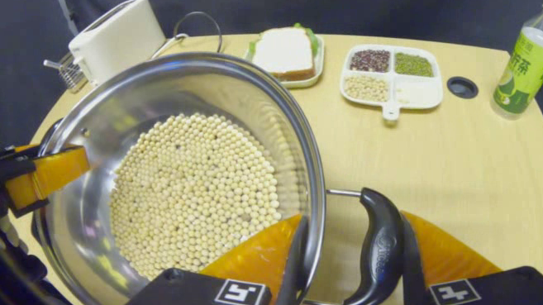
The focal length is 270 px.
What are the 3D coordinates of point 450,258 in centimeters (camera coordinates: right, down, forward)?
(6.7, 5.3, 8.2)

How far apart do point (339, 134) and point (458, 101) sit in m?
0.199

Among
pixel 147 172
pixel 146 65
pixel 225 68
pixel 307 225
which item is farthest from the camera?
pixel 147 172

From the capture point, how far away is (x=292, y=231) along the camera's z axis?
13.3 cm

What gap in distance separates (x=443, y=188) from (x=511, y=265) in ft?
0.471

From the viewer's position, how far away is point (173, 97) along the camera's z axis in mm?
253

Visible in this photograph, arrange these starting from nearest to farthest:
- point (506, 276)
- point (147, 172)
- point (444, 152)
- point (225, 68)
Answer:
point (506, 276)
point (225, 68)
point (147, 172)
point (444, 152)

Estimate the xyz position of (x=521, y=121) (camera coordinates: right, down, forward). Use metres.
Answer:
(0.371, -0.039, 0.265)

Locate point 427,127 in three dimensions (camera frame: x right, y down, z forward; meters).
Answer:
(0.211, -0.034, 0.315)

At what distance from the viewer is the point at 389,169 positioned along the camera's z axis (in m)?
0.301

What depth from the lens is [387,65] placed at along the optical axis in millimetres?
386

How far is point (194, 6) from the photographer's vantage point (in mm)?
619

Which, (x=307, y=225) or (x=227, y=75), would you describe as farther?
(x=227, y=75)

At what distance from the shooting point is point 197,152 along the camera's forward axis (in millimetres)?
255

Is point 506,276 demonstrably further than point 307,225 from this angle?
No

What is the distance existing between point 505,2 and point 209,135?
69.8 cm

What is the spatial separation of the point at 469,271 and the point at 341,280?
19.9 centimetres

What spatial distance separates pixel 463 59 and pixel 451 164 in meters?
0.270

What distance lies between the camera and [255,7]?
0.582 meters

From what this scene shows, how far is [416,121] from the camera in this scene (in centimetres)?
32.6

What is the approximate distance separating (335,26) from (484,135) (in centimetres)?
46.3

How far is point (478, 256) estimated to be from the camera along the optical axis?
7.6 centimetres

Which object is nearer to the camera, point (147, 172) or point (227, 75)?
point (227, 75)
